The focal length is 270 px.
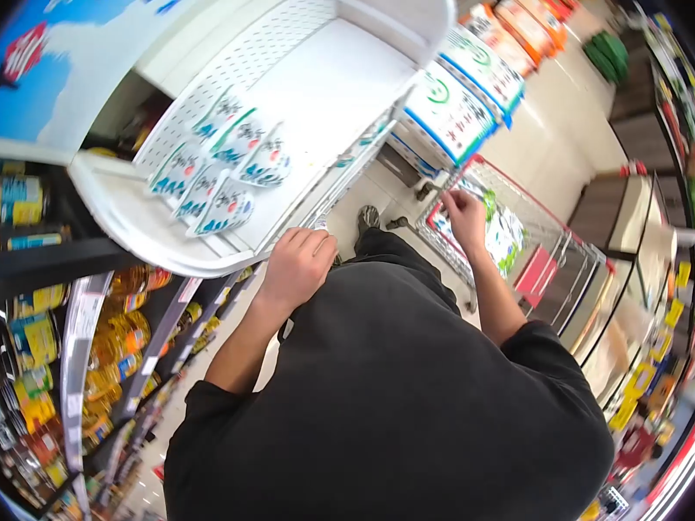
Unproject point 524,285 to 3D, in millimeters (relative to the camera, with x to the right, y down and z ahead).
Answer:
(718, 100, 907)

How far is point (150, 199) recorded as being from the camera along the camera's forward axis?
378 millimetres

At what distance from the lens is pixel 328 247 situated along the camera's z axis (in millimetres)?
400

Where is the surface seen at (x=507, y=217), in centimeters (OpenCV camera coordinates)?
(72.0, -19.7, 103.6)

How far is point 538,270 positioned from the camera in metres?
0.875

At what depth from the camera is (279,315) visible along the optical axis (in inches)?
15.29

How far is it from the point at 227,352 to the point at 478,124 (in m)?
1.222

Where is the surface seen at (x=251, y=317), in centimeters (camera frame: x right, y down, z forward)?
(-14.7, 8.7, 38.6)

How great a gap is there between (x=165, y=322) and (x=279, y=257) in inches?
19.22

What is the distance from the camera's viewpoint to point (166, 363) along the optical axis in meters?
0.999

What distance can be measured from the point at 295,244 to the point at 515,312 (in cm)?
39.9

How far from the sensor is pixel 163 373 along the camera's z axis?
1011mm

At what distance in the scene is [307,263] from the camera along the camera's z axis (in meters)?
0.374

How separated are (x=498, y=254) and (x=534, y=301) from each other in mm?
264

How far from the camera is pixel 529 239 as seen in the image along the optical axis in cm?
111.7

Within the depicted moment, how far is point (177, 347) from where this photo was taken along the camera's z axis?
994mm
